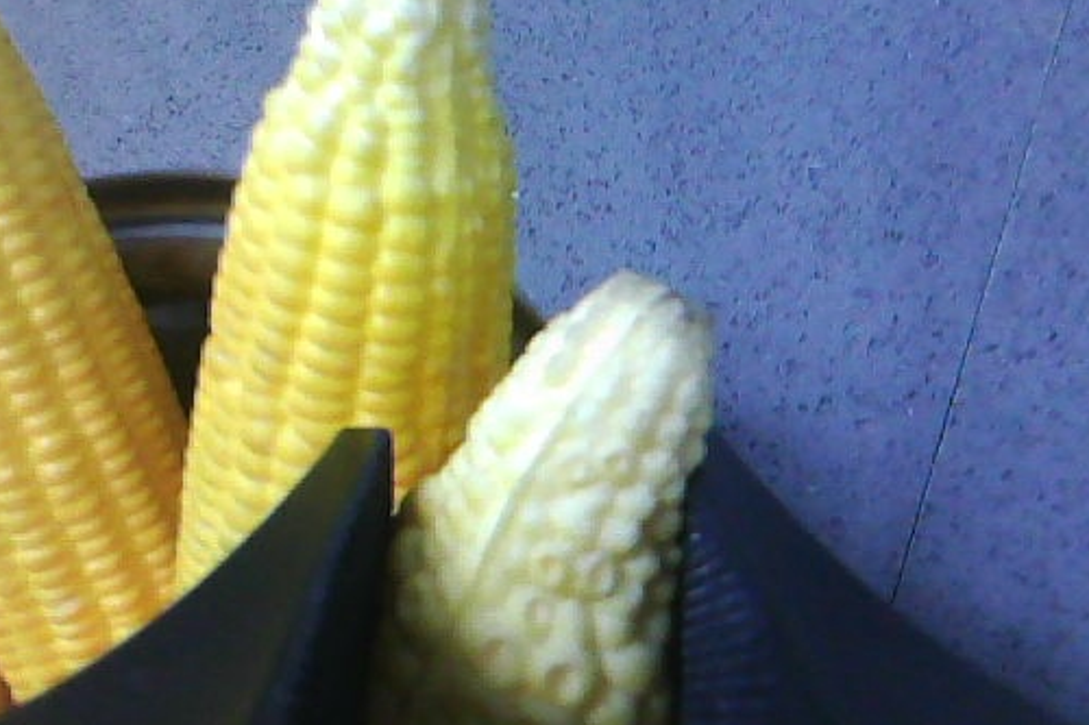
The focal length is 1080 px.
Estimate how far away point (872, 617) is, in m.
0.081
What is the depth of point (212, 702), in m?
0.068
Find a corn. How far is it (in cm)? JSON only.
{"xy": [364, 273], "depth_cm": 13.5}
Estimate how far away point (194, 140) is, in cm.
44.1
